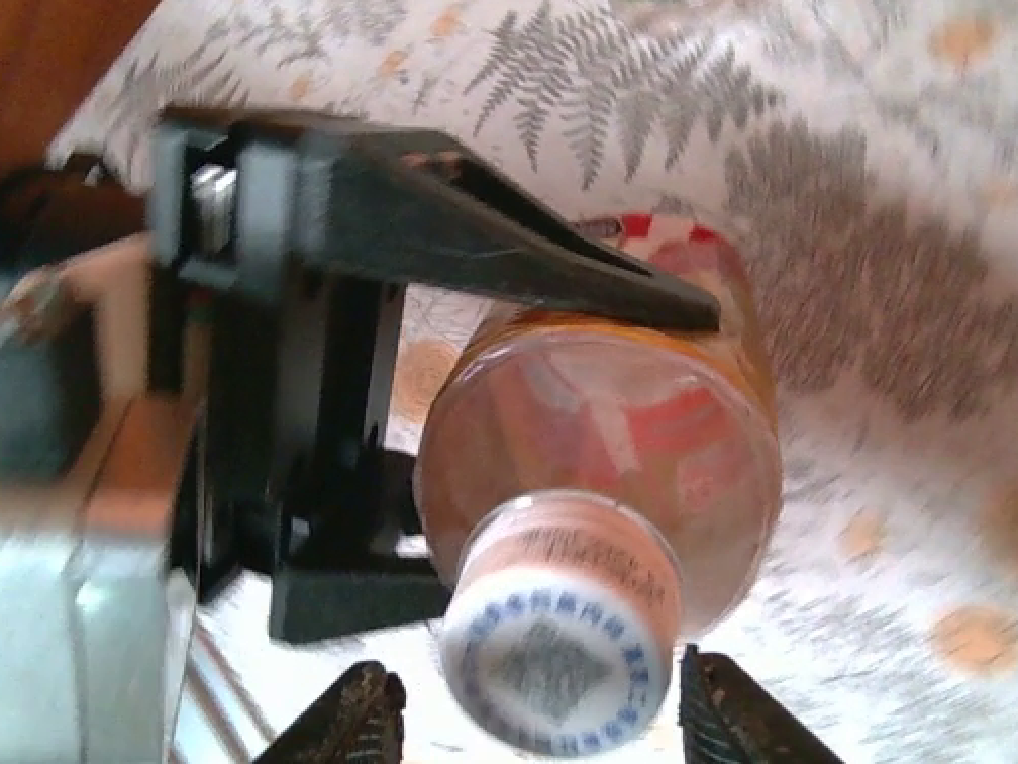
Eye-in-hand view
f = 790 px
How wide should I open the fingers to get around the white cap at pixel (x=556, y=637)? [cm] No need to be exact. 3 centimetres
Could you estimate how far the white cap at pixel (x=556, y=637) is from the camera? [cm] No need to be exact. 9 centimetres
